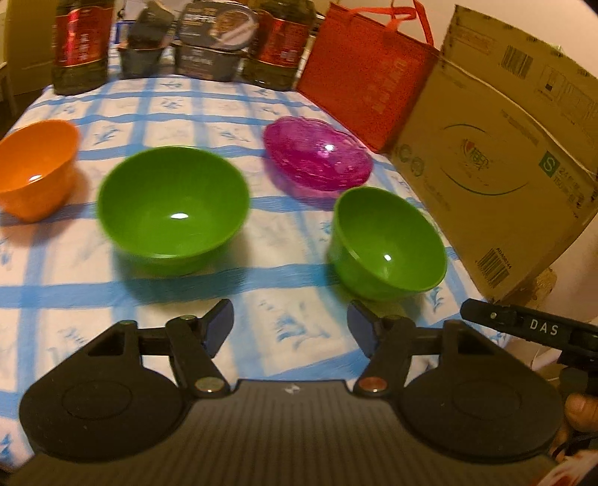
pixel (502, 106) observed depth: 310 millimeters
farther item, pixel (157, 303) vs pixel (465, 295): pixel (465, 295)
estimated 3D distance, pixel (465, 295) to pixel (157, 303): 419 millimeters
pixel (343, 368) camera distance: 250 millimeters
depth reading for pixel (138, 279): 247 millimeters
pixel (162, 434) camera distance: 40 millimeters
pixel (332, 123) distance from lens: 620 millimeters
